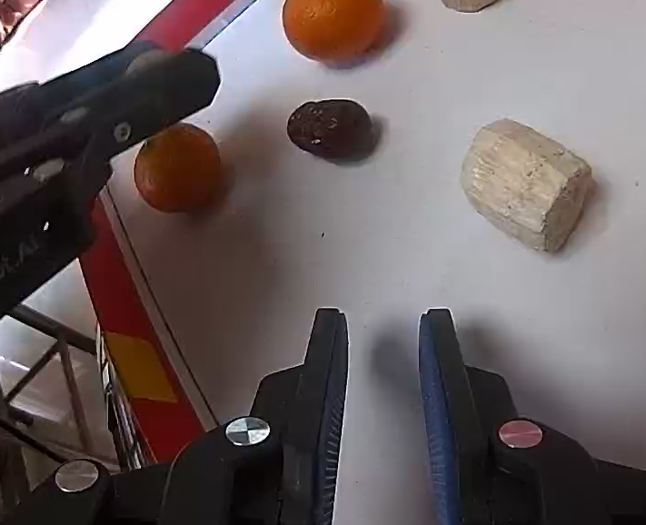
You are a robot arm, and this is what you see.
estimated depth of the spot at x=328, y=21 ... 0.169 m
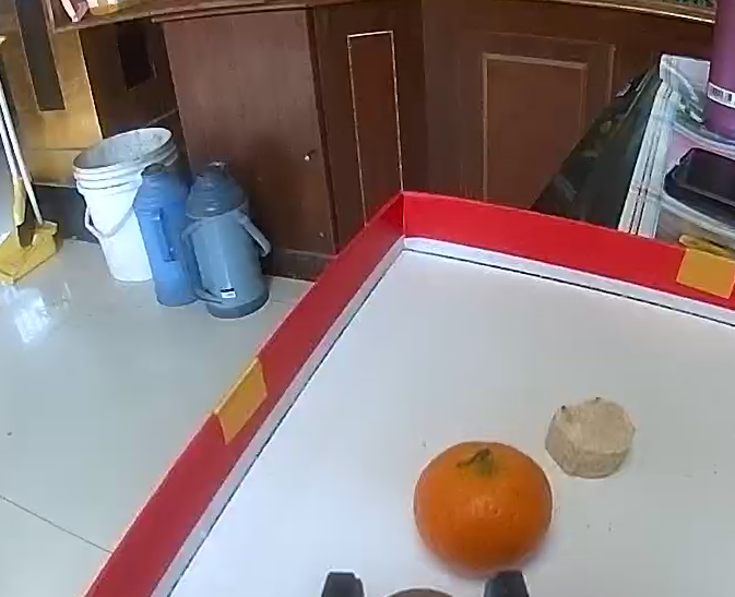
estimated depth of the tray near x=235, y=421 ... 0.192 m
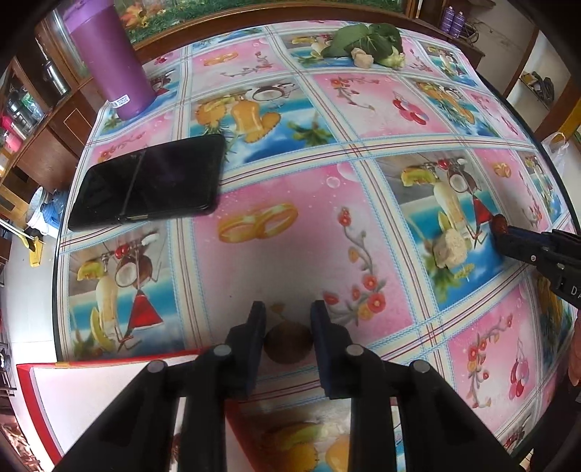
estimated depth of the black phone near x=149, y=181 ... 0.151 m
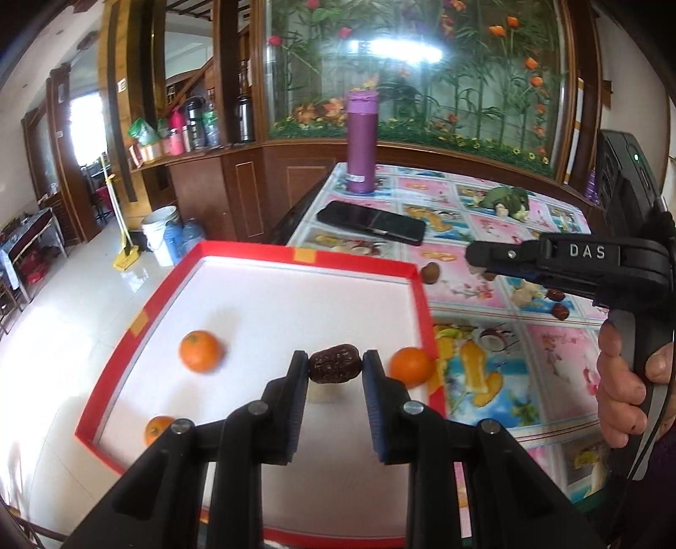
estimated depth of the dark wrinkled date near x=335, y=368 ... 0.118 m
